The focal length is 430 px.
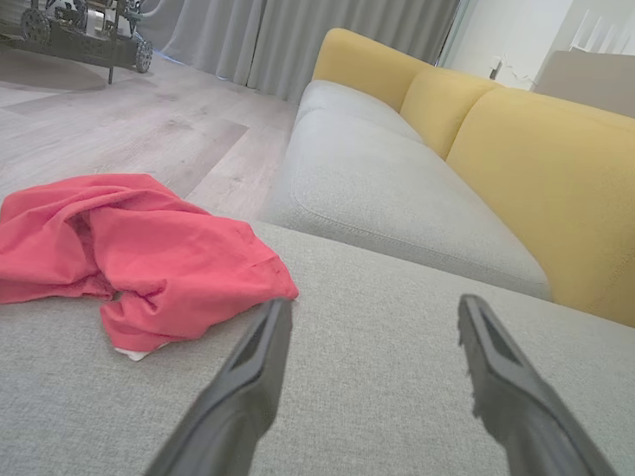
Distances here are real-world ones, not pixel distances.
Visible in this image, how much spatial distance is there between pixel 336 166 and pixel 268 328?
821mm

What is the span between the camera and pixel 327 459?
25.1cm

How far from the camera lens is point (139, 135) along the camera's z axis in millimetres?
1690

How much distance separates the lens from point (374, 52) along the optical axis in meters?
2.516

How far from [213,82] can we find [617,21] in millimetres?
2449

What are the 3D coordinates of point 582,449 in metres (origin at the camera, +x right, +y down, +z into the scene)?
(0.040, 0.032, 0.059)

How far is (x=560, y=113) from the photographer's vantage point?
1.021 m

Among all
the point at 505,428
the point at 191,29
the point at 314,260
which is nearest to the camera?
the point at 505,428

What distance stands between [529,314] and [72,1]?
9.154 feet

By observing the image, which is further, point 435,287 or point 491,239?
point 491,239

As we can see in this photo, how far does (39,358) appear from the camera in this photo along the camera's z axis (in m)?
0.267

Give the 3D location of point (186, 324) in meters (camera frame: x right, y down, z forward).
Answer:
(-0.084, 0.057, 0.286)

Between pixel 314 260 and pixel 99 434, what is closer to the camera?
pixel 99 434

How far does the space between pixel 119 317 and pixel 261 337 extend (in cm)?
22.1

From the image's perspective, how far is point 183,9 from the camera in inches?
125.07

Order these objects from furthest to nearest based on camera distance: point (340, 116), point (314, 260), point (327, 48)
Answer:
1. point (327, 48)
2. point (340, 116)
3. point (314, 260)

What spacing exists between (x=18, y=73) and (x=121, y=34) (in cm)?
72.2

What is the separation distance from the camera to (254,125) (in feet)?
7.895

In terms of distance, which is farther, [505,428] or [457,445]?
[457,445]

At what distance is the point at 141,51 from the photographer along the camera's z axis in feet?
8.424

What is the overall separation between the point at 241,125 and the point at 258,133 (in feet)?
0.321

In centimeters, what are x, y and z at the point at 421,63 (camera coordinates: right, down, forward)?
(62.9, -106.4, 253.4)

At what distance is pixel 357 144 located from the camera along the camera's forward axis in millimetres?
1119
